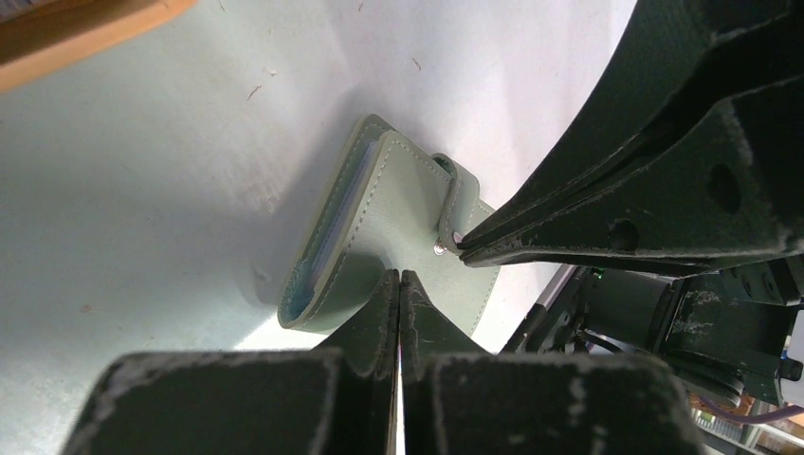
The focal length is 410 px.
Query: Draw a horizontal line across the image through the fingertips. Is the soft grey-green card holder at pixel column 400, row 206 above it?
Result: Yes.
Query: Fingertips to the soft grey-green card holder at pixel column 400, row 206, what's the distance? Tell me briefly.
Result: Something like 26 millimeters.
